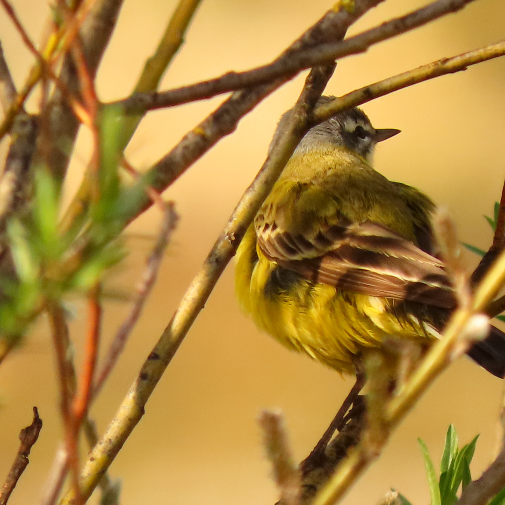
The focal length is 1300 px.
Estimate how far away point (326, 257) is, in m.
0.370
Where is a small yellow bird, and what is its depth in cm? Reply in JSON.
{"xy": [352, 256], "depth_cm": 36.2}
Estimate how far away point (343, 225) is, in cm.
38.1
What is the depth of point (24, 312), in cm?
16.9
